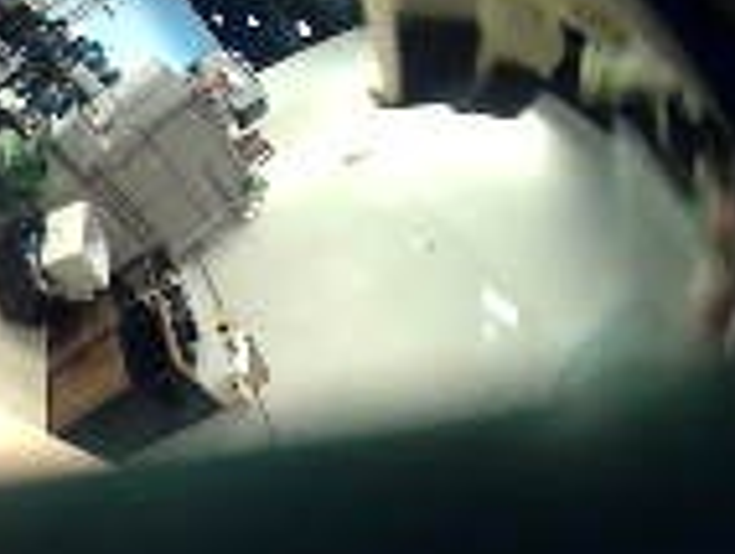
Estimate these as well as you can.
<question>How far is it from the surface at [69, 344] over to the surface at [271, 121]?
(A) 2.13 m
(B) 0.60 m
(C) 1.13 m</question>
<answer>A</answer>
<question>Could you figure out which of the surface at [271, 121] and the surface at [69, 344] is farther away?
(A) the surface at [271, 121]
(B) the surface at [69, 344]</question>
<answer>A</answer>
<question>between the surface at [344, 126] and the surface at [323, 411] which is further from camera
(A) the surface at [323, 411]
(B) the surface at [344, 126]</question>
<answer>B</answer>
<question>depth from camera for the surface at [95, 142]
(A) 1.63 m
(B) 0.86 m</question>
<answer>A</answer>
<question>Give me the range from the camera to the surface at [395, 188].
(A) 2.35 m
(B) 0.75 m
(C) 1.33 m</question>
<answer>A</answer>
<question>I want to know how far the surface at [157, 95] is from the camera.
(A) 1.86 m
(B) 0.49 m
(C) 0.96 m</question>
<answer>A</answer>
